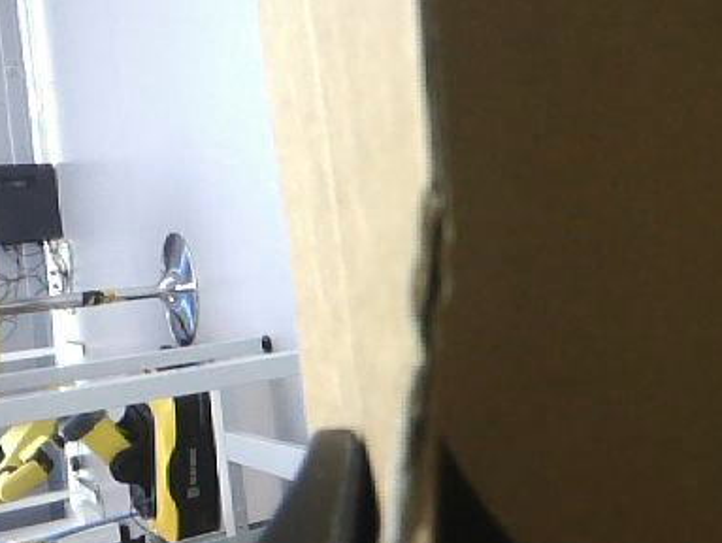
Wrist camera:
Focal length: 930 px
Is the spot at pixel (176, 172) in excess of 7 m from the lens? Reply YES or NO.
NO
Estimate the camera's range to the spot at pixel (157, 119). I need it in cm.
about 367.0 cm
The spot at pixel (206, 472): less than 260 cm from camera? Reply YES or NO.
NO
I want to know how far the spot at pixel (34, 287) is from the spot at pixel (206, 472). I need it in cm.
about 233.4 cm
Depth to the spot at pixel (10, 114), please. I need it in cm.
about 527.8 cm
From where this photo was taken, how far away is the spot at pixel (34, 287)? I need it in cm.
about 520.2 cm
